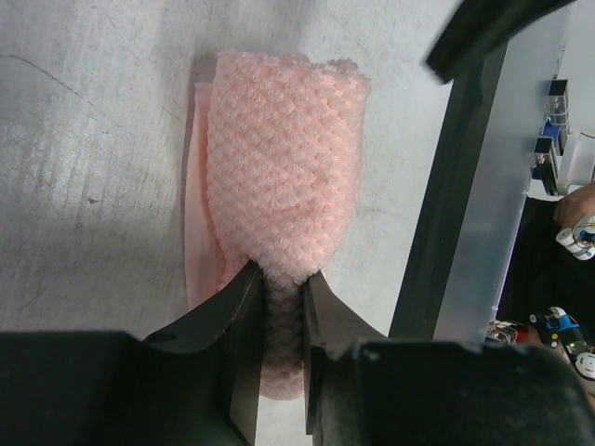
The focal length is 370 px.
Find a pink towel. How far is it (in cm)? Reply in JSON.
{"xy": [282, 127], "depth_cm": 11.2}
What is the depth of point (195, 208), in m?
0.14
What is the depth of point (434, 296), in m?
0.41
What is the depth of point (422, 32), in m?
0.26
